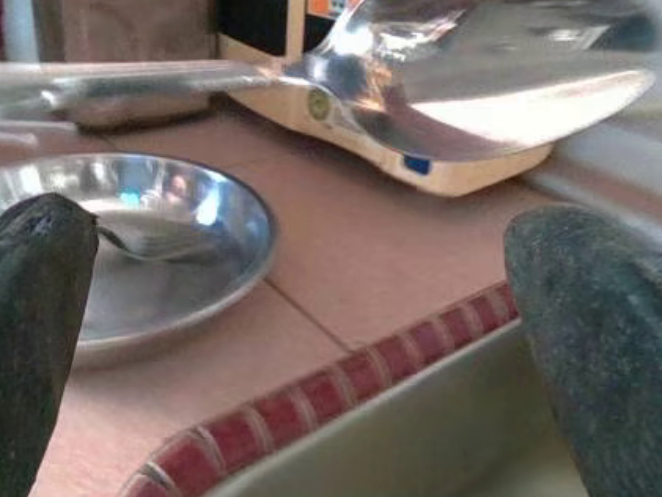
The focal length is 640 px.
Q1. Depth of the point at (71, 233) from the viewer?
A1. 0.09m

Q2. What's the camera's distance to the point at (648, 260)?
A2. 0.08m

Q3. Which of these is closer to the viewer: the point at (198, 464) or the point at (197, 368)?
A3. the point at (198, 464)

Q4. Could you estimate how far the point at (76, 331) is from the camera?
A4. 0.09m

